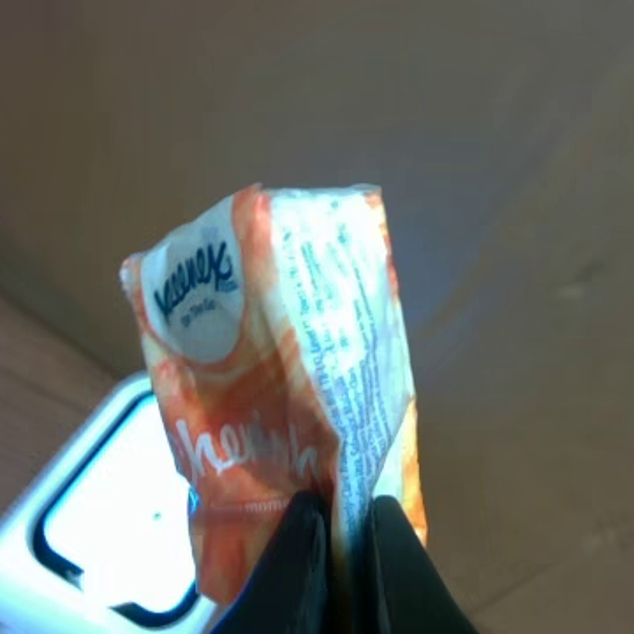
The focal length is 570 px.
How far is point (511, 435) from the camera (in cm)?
28.0
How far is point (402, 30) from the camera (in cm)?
20.3
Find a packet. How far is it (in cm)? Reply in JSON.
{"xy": [263, 289], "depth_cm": 8.7}
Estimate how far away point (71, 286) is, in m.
0.36
